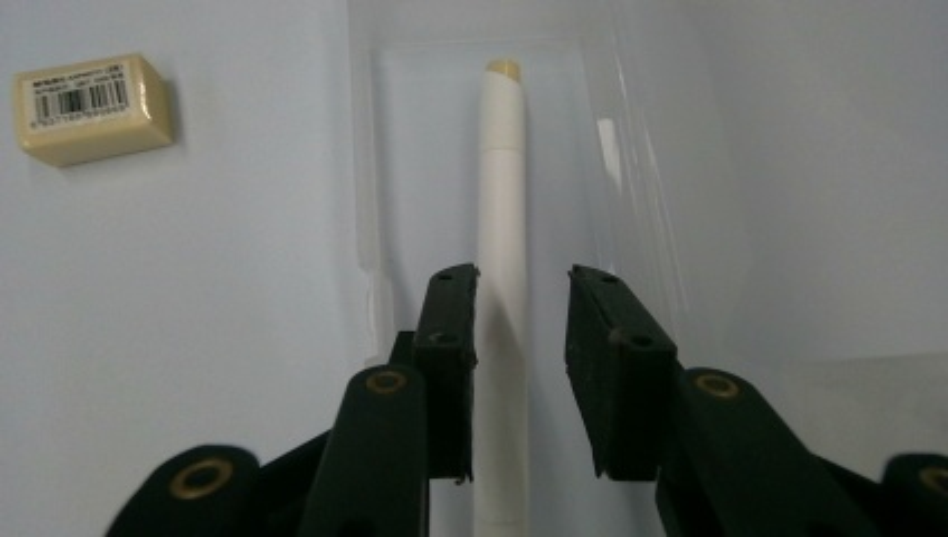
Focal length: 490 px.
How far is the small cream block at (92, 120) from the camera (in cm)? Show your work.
True size ≈ 2.5 cm
Opposite edges: (82, 62), (99, 157)
Size in pixels = √((99 - 82)² + (157 - 62)²) = 97 px
Depth = focal length × true size / size in pixels = 490 × 2.5 / 97 = 12.6 cm
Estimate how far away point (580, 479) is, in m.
0.125
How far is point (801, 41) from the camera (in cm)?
15.9
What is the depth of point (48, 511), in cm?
11.8
